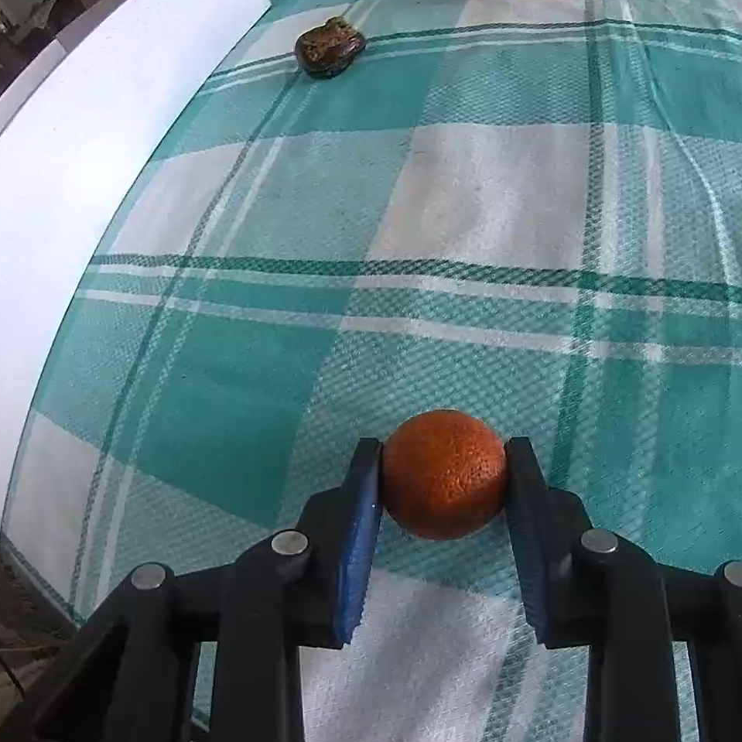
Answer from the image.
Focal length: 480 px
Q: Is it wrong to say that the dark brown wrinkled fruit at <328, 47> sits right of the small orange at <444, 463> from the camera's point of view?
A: Yes.
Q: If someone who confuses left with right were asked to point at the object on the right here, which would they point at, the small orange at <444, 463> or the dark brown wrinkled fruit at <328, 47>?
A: The dark brown wrinkled fruit.
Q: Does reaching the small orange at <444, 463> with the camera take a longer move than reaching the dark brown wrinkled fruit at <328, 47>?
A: No.
